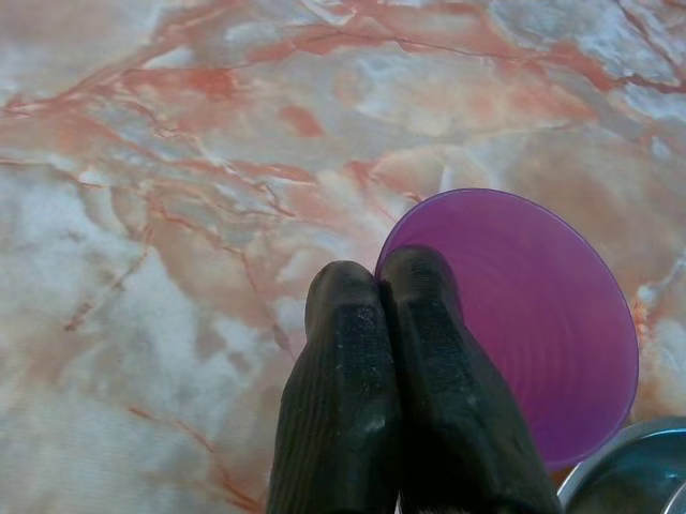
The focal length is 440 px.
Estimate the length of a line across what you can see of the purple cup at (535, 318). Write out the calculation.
Real span: about 7.7 cm
Edges: (428, 198), (624, 418)
Span in the image = sqrt((624 - 428)^2 + (418 - 198)^2) = 295 px
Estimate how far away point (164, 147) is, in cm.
21.6
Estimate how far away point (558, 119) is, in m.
0.31
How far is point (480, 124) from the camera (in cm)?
28.3
